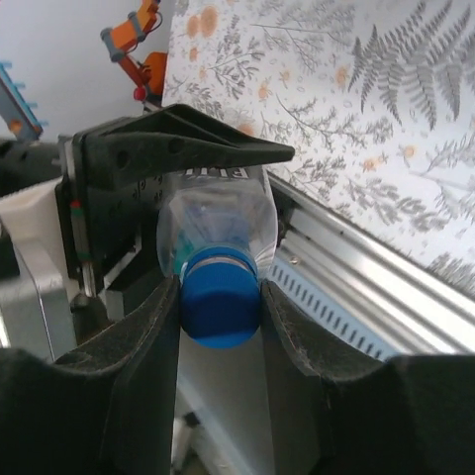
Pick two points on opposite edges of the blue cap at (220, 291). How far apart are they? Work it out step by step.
Real span ≈ 3.8 cm
Opposite edges: (220, 246), (220, 347)
Apparent span = 347 − 246 = 101 px
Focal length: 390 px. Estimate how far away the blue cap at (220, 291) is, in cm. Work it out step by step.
Depth = focal length × real span ÷ apparent span = 390 × 3.8 ÷ 101 = 14.7 cm
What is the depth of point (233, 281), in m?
0.135
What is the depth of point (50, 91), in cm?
62.9
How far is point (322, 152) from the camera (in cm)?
43.0
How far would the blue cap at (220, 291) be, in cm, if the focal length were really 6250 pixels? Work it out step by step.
Depth = focal length × real span ÷ apparent span = 6250 × 3.8 ÷ 101 = 235.1 cm
